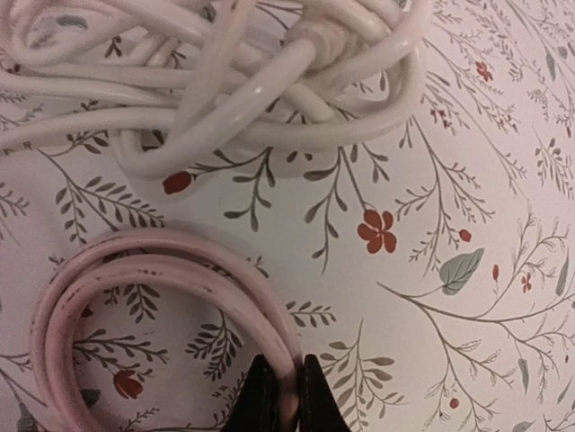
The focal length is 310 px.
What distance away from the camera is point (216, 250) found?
0.332 feet

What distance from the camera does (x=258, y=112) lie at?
0.065 meters

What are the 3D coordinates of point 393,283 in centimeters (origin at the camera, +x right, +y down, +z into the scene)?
(4.5, 3.0, 11.9)

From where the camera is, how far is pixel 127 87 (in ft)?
0.301

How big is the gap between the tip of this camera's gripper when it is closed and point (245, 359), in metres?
0.019

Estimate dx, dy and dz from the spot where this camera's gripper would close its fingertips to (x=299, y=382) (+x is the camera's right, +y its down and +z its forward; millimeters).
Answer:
(4, 0, -8)

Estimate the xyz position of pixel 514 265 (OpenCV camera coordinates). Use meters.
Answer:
(0.127, 0.030, 0.136)

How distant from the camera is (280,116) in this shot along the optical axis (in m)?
0.113

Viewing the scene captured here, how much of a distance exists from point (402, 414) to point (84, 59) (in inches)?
8.42

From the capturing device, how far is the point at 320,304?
11.2 centimetres

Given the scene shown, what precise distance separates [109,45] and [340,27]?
99 millimetres

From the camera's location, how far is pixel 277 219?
4.41 inches

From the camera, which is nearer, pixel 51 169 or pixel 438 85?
pixel 51 169

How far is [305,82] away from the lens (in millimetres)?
78

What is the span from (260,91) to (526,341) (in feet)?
0.653

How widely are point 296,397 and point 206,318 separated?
0.140 feet

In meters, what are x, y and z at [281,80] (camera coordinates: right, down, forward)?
(-0.001, -0.029, 0.065)

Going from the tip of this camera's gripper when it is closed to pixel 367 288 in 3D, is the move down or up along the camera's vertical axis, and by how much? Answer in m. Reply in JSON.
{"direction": "up", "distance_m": 0.022}

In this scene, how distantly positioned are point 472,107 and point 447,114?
0.071ft

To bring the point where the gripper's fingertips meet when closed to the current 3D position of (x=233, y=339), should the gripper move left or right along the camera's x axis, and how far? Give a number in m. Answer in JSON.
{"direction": "left", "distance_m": 0.019}

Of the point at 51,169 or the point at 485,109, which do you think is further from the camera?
the point at 485,109

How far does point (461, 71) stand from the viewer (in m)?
0.141

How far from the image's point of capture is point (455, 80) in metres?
0.139

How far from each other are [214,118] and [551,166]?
21.6 cm

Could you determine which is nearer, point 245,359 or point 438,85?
point 245,359
